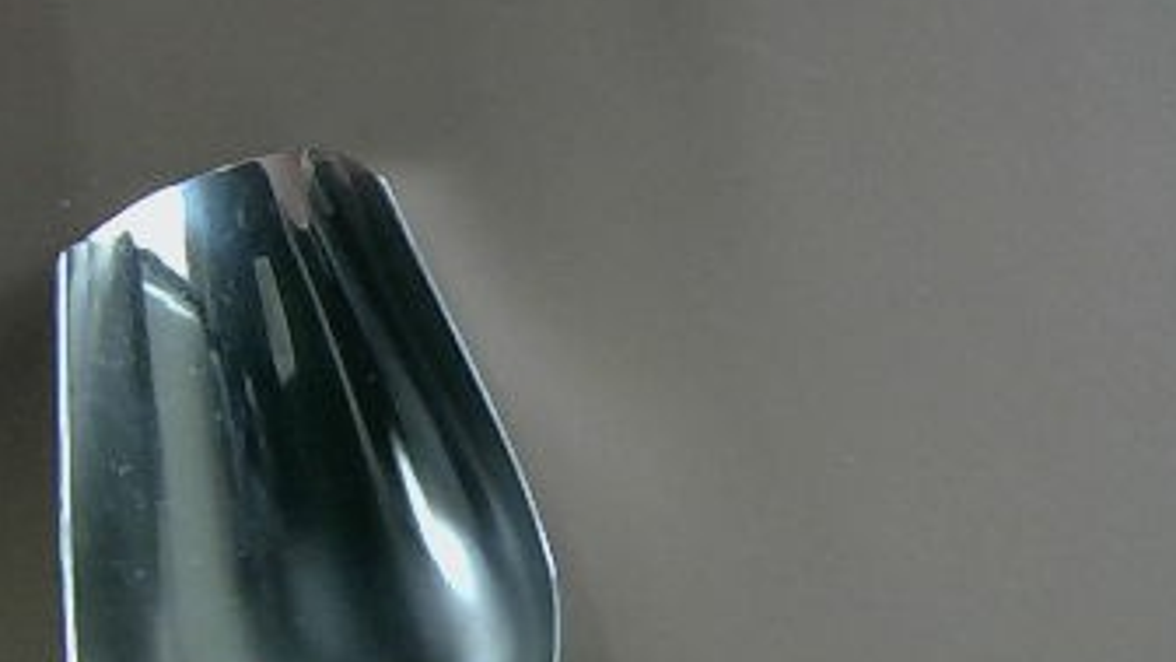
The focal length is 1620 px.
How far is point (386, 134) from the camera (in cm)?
34.8
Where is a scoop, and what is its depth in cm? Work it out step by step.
Pixel: (309, 569)
Edge pixels: (68, 649), (558, 649)
Span in the image = 558 − 68 = 490 px
Physical span ≈ 9.7 cm
Depth = focal length × physical span ÷ span in the image = 1620 × 9.7 ÷ 490 = 32.1 cm
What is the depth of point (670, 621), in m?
0.355
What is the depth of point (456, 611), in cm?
32.6
